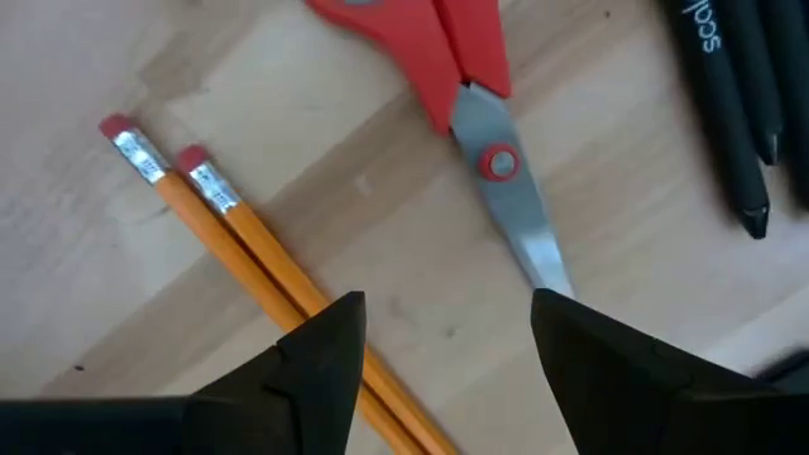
1. Which side of the red-handled scissors at [470, 95] needs a block so the black pens at [733, 101] can't slide sideways into it, left or right, from the camera's view?
1) right
2) left
1
2. Dragging the mouse pointer from the red-handled scissors at [470, 95] to the black pens at [733, 101] in this image, which way would it move, right or left?
1) right
2) left
1
